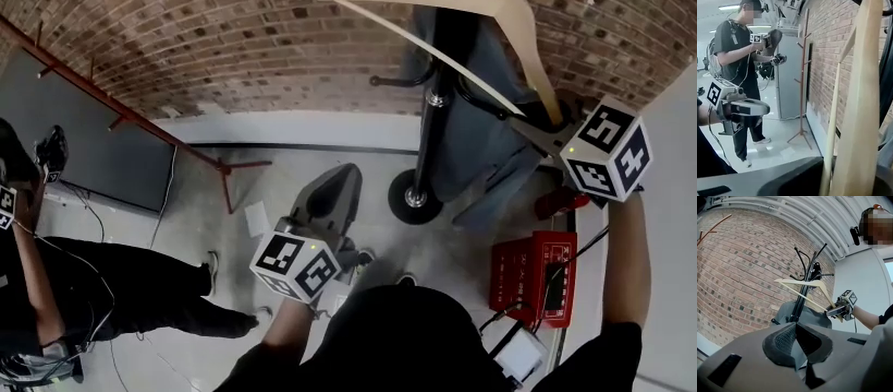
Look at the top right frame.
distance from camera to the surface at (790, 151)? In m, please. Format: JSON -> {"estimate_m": 1.47}
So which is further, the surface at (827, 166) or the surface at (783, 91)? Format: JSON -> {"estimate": "surface at (783, 91)"}
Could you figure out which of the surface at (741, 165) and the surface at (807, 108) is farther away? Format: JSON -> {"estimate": "surface at (807, 108)"}
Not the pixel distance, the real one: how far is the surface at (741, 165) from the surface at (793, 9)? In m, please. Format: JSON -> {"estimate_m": 3.93}
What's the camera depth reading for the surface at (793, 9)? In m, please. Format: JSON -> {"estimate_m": 2.85}
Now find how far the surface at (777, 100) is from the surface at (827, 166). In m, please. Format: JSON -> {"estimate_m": 1.91}
